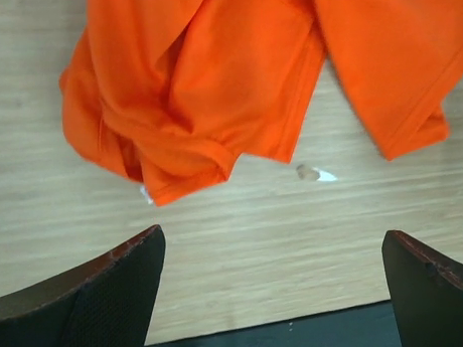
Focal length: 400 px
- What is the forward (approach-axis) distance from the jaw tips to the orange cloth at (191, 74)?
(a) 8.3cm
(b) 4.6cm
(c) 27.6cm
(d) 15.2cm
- (d)
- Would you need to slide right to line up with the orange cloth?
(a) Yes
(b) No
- (b)
